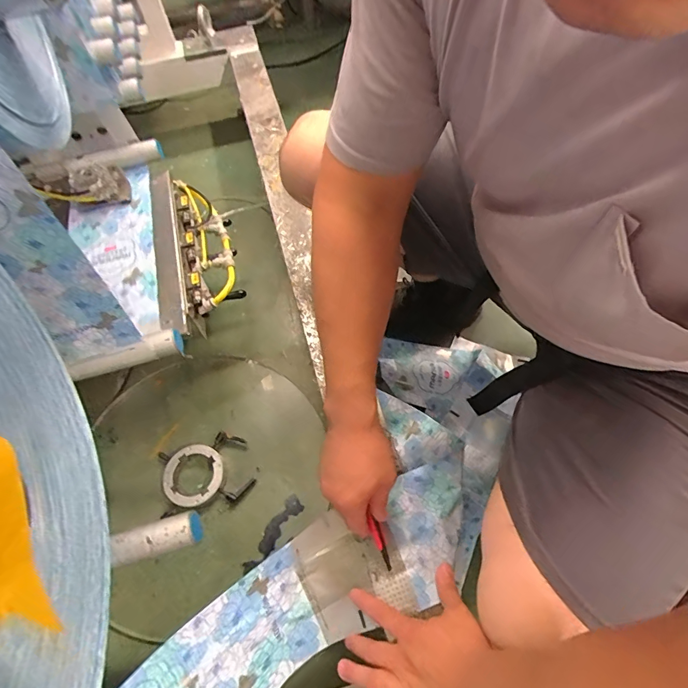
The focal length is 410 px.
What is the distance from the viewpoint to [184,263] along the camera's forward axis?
28.77 inches

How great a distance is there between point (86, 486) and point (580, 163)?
457mm

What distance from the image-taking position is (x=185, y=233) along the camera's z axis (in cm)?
77.0

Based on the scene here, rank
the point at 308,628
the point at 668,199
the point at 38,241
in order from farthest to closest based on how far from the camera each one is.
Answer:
the point at 308,628
the point at 38,241
the point at 668,199

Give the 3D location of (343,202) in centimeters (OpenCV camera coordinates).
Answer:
(-0.1, -13.6, 39.0)

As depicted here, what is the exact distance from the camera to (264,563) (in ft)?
1.493

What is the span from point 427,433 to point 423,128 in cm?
47.9

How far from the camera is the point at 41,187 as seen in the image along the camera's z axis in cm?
74.2

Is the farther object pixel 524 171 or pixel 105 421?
pixel 105 421

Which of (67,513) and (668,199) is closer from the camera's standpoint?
(668,199)

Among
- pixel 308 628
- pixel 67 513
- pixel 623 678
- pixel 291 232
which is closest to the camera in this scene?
pixel 623 678

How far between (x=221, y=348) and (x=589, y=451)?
2.275ft

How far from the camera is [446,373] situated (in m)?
0.793

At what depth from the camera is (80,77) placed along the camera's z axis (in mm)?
675

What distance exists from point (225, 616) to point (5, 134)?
0.531 meters

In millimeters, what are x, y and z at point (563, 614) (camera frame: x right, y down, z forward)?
(195, 240, 359)

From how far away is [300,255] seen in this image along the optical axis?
0.742m

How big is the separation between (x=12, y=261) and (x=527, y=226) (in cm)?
51.2

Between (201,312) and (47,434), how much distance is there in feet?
1.322

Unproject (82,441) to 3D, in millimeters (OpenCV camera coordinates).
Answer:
(-246, 92, 381)

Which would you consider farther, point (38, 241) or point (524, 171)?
point (38, 241)

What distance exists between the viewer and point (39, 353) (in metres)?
0.352

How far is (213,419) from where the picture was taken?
2.605 ft
